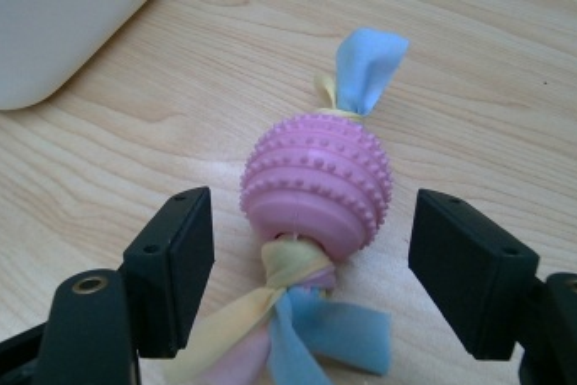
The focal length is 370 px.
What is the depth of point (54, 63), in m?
0.183
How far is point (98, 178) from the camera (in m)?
0.180
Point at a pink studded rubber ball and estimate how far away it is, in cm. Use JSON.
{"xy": [316, 184], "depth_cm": 11.7}
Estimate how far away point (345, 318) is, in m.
0.130
